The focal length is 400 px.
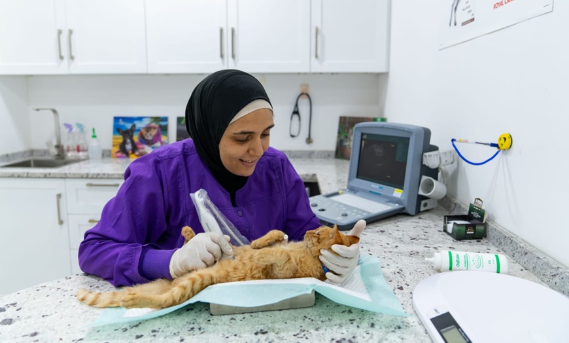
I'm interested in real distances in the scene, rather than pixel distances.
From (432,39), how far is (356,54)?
2.95ft

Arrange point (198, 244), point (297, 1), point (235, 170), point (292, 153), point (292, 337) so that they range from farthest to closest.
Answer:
point (292, 153), point (297, 1), point (235, 170), point (198, 244), point (292, 337)

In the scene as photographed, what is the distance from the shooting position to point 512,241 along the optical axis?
121 cm

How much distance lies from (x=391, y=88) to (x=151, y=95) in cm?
184

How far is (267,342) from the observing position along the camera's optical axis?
76 centimetres

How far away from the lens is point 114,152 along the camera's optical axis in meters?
3.16

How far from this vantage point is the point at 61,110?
3.20 metres

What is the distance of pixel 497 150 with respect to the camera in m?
1.36

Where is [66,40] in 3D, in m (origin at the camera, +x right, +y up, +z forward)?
(-1.52, 0.91, 2.77)

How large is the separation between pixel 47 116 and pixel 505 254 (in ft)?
10.9

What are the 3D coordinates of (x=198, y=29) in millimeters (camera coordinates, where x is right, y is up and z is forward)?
(-588, 968, 2723)

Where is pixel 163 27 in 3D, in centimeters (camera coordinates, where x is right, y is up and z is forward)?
(-83, 99, 273)

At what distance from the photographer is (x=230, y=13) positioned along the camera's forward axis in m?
2.70

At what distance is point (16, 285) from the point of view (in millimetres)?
2736

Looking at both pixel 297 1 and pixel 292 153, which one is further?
pixel 292 153

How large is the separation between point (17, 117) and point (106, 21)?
3.67 feet

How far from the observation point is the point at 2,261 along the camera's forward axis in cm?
271

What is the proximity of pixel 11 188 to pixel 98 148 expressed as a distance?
2.23 feet

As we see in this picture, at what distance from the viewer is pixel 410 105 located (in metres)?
2.26

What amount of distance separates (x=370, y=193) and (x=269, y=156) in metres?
0.67

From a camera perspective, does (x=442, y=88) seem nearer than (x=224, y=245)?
No

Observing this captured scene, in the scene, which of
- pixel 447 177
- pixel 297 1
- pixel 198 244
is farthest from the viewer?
pixel 297 1

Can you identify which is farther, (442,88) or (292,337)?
(442,88)
